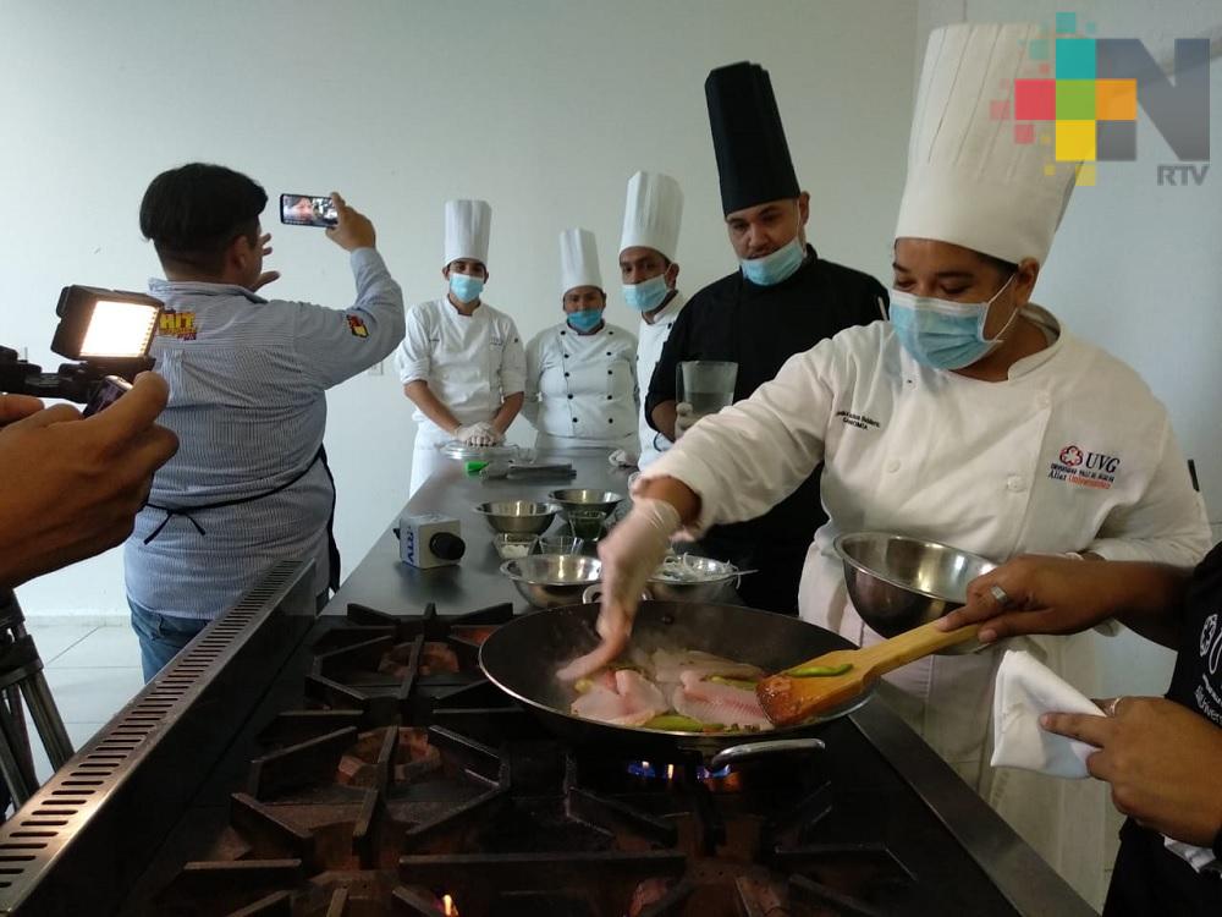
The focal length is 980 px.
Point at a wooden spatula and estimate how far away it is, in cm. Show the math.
Position in the image: (856, 680)
Edge pixels: (763, 707), (975, 624)
Span in the image = sqrt((975 - 763)^2 + (707 - 624)^2) = 228 px
Physical span ≈ 21.7 cm
Depth = focal length * physical span / span in the image = 980 * 21.7 / 228 = 93.3 cm
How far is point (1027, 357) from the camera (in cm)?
117.5
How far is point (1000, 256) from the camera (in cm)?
113.4
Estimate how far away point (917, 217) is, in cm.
116.4
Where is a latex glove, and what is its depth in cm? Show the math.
Position in the image: (627, 578)
Edge pixels: (583, 676), (659, 500)
Span in the image = sqrt((659 - 583)^2 + (676 - 500)^2) = 192 px
Physical span ≈ 19.8 cm
Depth = focal length * physical span / span in the image = 980 * 19.8 / 192 = 101.1 cm
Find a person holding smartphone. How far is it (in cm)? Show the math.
Position in the image: (243, 405)
Edge pixels: (152, 676), (262, 188)
Span in the image = sqrt((262 - 152)^2 + (676 - 188)^2) = 500 px
Physical span ≈ 83.1 cm
Depth = focal length * physical span / span in the image = 980 * 83.1 / 500 = 162.9 cm
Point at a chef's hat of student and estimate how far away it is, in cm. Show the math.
Position in the image: (979, 149)
Edge pixels: (962, 25), (996, 257)
Span in the image = sqrt((996 - 962)^2 + (257 - 25)^2) = 234 px
Physical span ≈ 27.6 cm
Depth = focal length * physical span / span in the image = 980 * 27.6 / 234 = 115.6 cm
